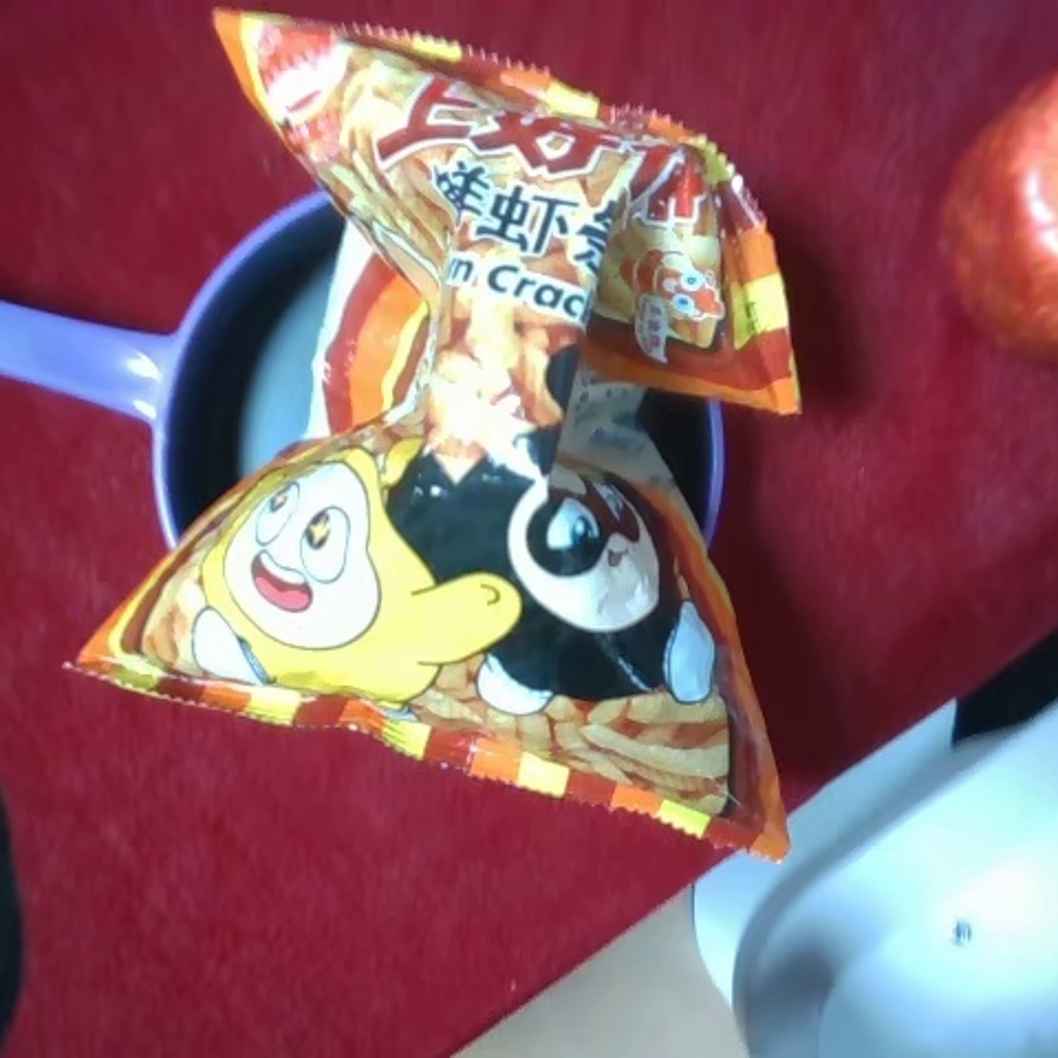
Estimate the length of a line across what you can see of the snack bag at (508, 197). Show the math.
Real size ~ 12.4 cm
Edge pixels: (255, 101), (786, 304)
Apparent size = sqrt((786 - 255)**2 + (304 - 101)**2) = 568 px
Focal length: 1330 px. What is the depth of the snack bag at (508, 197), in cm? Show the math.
Distance from the camera = focal length * real size / apparent size = 1330 * 12.4 / 568 = 29.0 cm
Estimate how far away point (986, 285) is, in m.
0.340
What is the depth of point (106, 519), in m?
0.378
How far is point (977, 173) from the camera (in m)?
0.331
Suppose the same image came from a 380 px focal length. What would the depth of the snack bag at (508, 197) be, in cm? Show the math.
Distance from the camera = focal length * real size / apparent size = 380 * 12.4 / 568 = 8.3 cm
